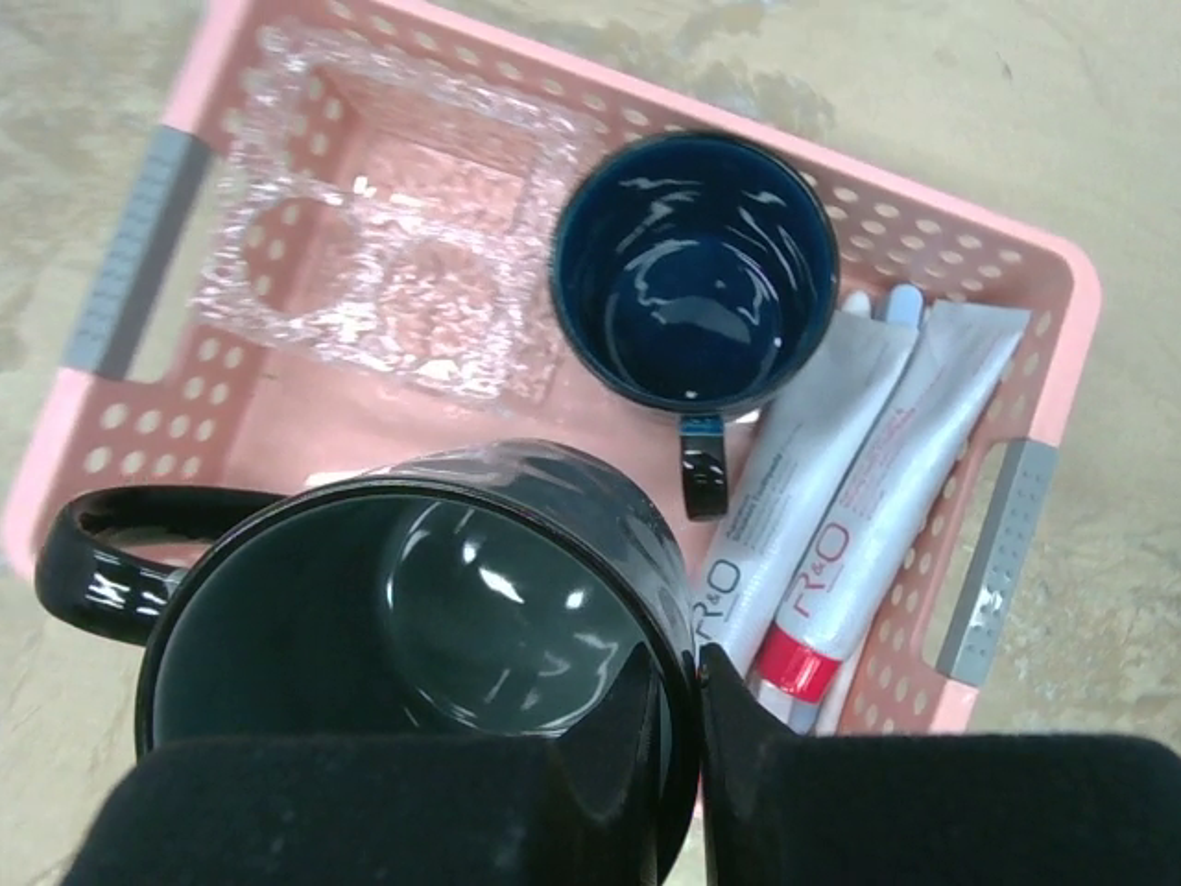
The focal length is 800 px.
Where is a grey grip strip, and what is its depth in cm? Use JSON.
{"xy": [100, 351], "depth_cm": 24.0}
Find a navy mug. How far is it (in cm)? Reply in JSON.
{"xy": [692, 259], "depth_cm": 32.3}
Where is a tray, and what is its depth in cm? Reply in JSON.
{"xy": [257, 416], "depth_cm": 32.1}
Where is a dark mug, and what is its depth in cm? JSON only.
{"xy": [436, 595], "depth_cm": 18.5}
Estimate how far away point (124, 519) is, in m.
0.144
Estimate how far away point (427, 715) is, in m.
0.180
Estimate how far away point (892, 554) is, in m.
0.288
